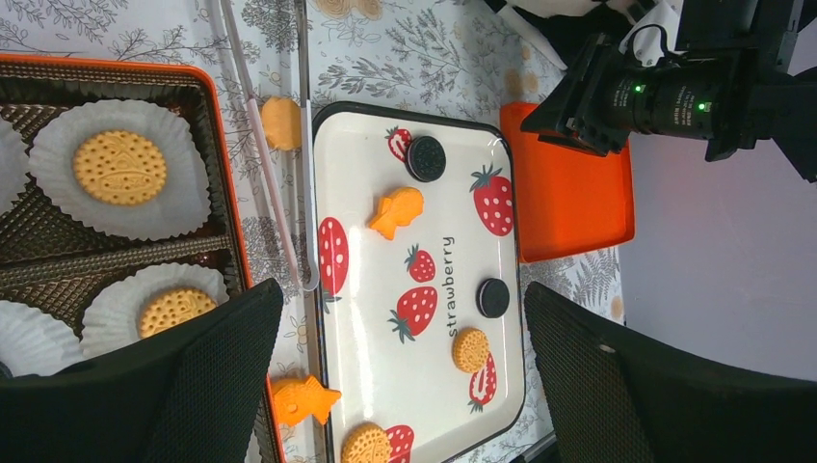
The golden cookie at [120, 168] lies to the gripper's left.
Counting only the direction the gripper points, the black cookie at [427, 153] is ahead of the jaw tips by 254 millimeters.
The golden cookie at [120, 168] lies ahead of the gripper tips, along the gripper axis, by 116 millimeters.
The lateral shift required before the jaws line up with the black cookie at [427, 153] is 19 millimeters to the right.
